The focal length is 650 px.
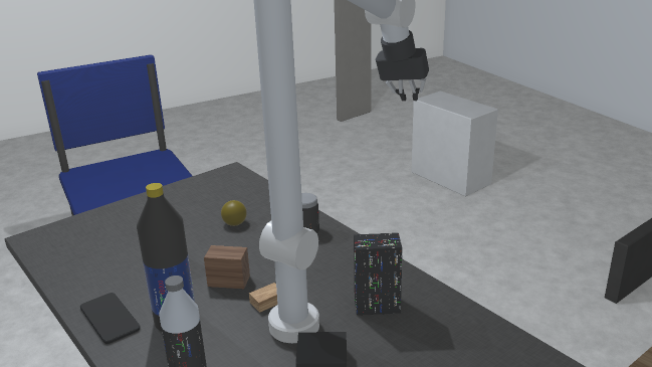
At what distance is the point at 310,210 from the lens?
1617 mm

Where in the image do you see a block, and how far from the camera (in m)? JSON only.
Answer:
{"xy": [264, 298], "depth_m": 1.386}

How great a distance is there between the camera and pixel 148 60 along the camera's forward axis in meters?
2.51

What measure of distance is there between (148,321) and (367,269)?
1.545 ft

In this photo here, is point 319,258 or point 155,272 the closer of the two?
point 155,272

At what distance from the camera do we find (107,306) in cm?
140.7

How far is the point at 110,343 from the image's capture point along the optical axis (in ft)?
4.30

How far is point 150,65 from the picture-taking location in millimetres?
2504

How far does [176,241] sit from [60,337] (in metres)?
1.35

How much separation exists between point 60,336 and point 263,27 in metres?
1.76

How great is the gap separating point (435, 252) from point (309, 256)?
1614 mm

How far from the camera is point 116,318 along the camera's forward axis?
1.37 meters

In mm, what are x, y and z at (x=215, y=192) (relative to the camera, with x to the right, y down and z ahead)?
(-318, 26, 1887)

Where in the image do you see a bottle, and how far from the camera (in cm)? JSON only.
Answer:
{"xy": [182, 336], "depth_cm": 113.8}

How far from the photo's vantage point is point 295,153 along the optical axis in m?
1.14

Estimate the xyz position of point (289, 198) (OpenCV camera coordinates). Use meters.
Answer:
(-0.065, 0.027, 1.170)

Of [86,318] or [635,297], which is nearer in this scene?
[86,318]

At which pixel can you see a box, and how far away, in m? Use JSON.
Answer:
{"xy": [321, 357], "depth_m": 1.190}

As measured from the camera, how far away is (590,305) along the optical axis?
242.2 centimetres

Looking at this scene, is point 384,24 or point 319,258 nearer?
point 384,24
